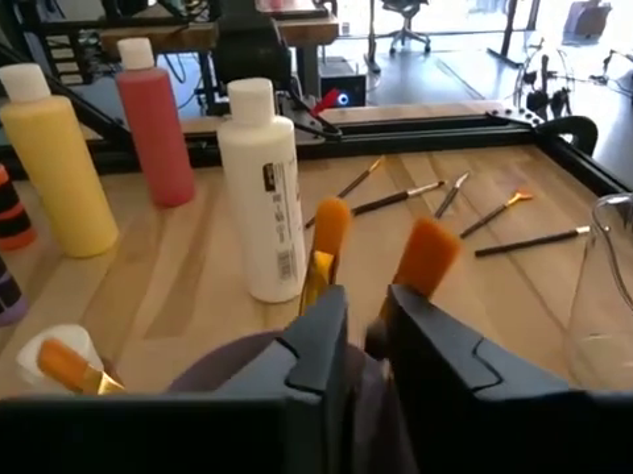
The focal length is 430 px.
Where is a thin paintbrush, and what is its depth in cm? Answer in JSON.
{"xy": [369, 170], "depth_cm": 51.1}
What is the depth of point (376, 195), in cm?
46.6
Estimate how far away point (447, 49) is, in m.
4.33
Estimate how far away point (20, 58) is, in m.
0.45
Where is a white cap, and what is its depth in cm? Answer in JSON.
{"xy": [21, 77], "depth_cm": 31.2}
